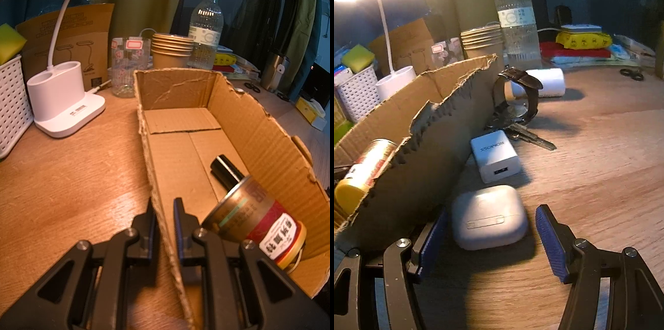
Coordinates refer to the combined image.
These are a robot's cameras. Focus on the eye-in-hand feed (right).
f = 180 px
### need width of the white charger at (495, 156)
3.4 cm

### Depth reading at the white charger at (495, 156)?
15.0 cm

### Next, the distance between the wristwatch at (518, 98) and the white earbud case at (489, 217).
19.9 cm

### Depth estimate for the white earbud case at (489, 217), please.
10.7 cm

